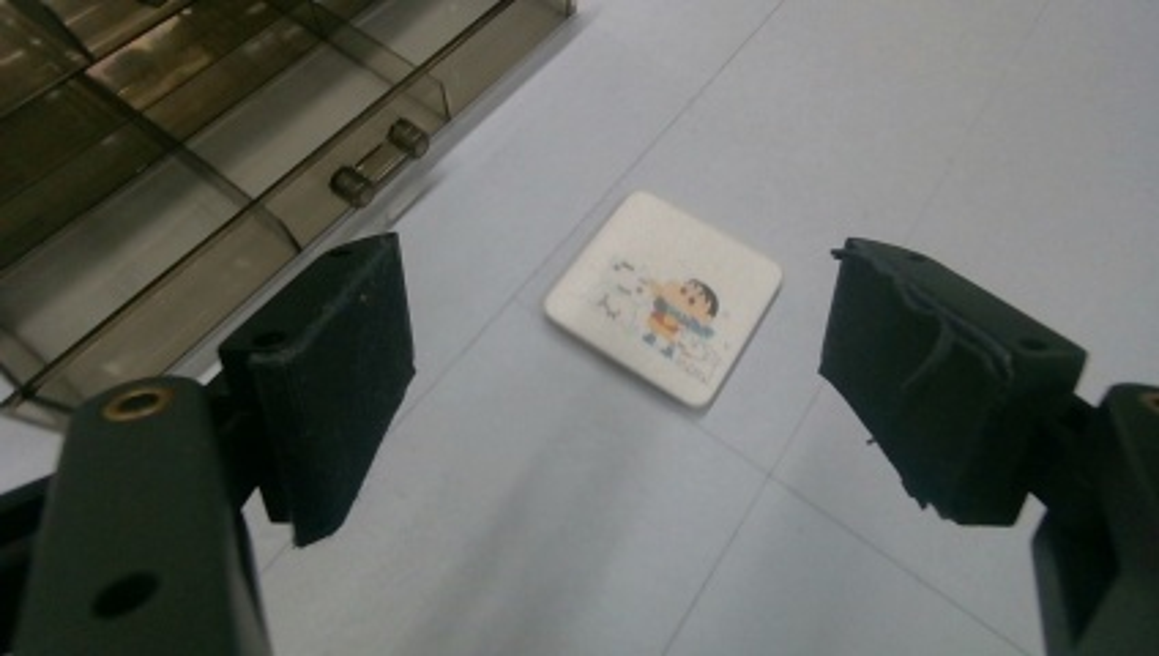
Quick check: width of the small white card? Use centimetres.
~5.7 centimetres
